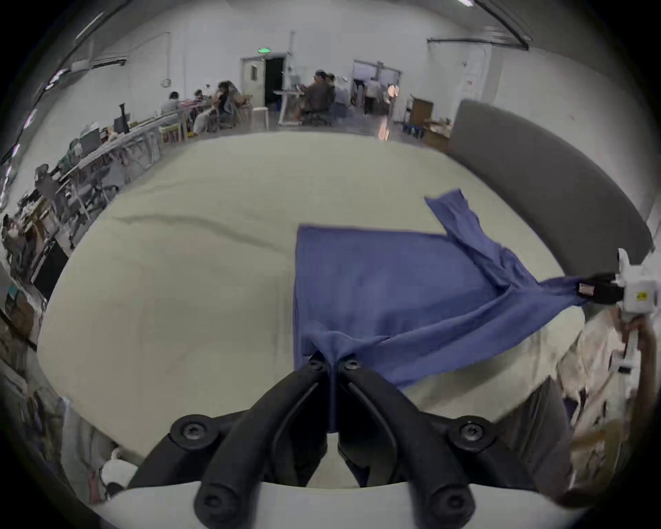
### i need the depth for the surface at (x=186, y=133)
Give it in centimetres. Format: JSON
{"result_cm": 170.3}

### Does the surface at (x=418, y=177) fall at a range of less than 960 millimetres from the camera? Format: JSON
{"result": true}

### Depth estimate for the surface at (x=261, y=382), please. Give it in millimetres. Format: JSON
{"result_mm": 211}

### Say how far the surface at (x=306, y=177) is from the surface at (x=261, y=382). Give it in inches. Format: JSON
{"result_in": 22.2}

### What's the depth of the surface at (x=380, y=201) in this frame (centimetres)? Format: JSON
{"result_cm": 52.3}

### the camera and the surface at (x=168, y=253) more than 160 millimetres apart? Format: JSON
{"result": true}

